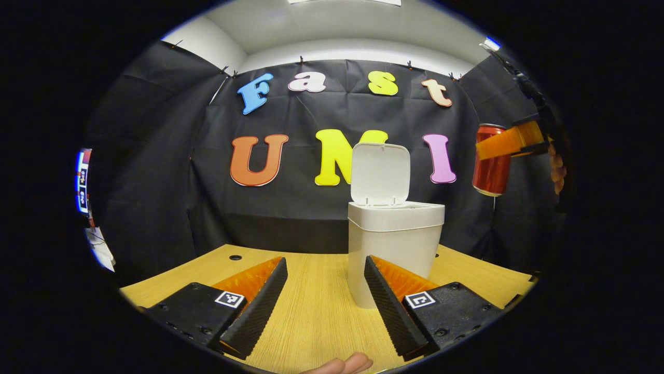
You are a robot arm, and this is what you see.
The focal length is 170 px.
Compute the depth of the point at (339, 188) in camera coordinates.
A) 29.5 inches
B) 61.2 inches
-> A
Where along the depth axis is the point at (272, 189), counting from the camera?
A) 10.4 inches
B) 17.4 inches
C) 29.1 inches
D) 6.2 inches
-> C
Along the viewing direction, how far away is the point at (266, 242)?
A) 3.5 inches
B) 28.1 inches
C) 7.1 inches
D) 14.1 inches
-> B
